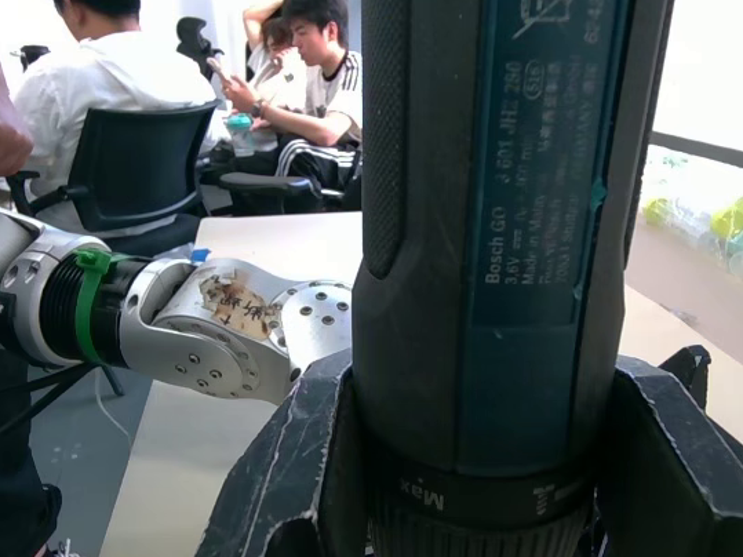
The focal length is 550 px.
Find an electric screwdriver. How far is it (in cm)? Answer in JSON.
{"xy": [509, 86], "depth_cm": 5.4}
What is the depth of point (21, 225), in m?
0.272
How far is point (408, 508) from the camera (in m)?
0.075
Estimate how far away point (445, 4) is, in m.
0.054
